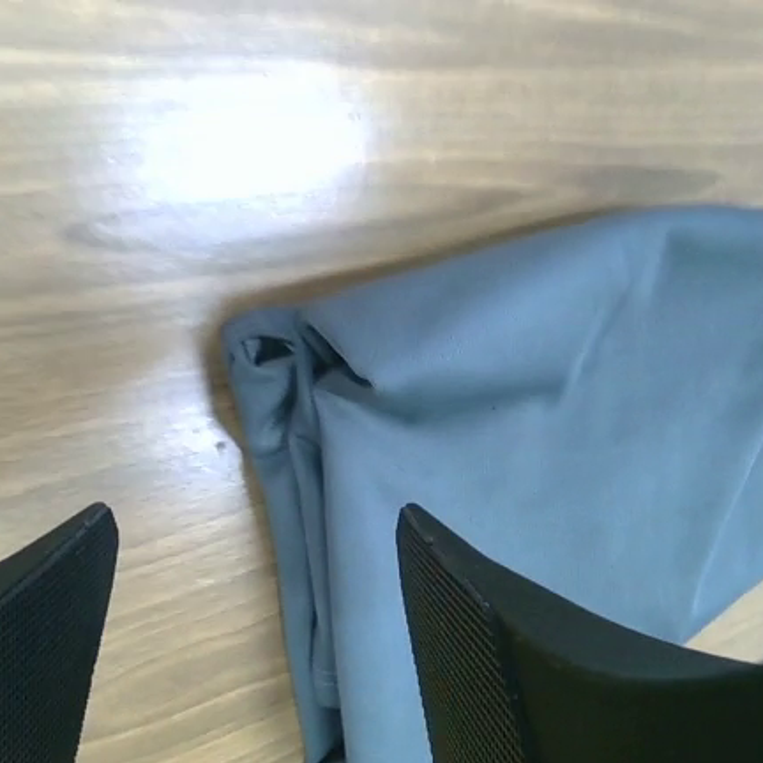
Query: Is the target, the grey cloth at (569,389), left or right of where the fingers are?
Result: right
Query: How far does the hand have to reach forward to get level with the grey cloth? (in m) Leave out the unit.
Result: 0.080
